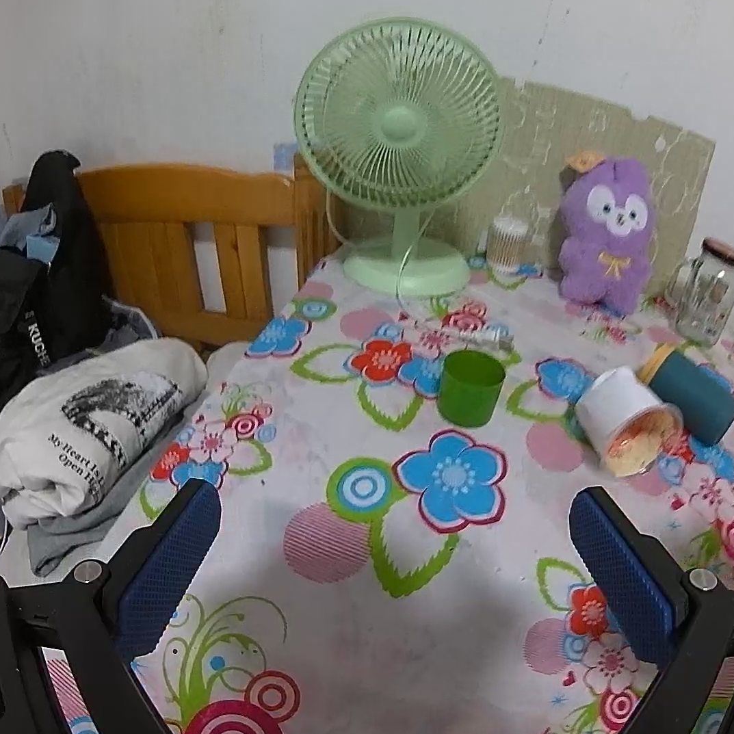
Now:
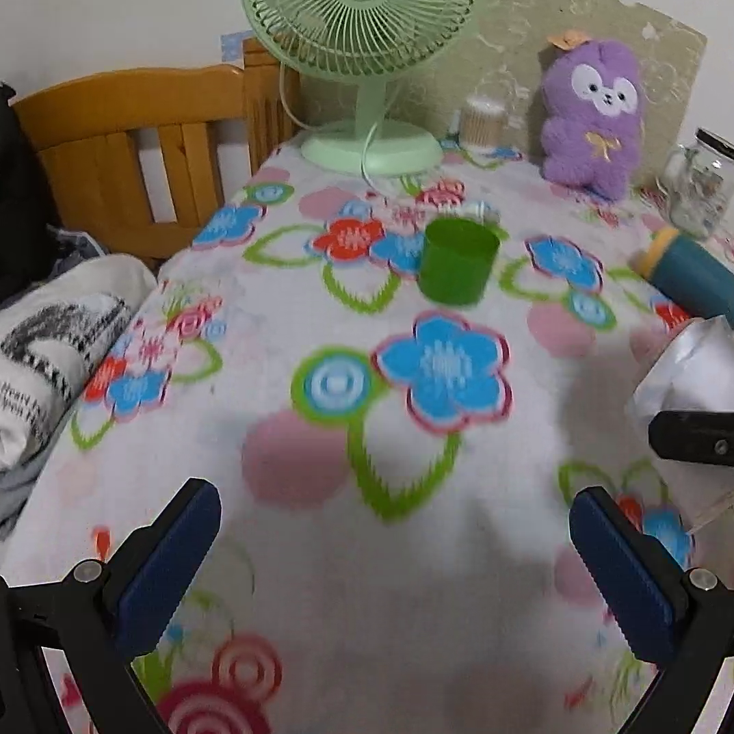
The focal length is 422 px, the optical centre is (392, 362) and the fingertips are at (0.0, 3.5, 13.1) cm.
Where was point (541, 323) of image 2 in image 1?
[538, 441]
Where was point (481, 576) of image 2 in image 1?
[466, 642]
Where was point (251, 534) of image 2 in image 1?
[287, 598]
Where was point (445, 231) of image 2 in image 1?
[460, 364]
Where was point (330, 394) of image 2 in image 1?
[358, 495]
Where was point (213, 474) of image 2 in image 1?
[260, 549]
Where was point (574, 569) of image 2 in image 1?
[541, 642]
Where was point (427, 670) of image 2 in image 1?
[416, 707]
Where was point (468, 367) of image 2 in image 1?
[471, 479]
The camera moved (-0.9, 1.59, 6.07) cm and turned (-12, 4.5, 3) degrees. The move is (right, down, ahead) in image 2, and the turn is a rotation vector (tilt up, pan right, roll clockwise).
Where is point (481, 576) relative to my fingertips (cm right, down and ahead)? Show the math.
Match in image 1: (466, 642)
Lens distortion: too large to triangulate
Depth ≈ 17.0 cm
Right of the camera ≈ 4.0 cm
Down from the camera ≈ 9.6 cm
From the fingertips = (right, down, depth) - fingertips = (4.0, 9.6, 17.0) - (0.0, 3.5, 13.1) = (4.0, 6.1, 3.9) cm
Between the fingers? no
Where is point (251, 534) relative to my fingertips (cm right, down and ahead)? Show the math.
Match in image 1: (287, 598)
Lens distortion: too large to triangulate
Depth ≈ 17.4 cm
Right of the camera ≈ -6.5 cm
Down from the camera ≈ 7.9 cm
From the fingertips = (right, down, depth) - fingertips = (-6.5, 7.9, 17.4) - (0.0, 3.5, 13.1) = (-6.5, 4.4, 4.3) cm
Between the fingers? no
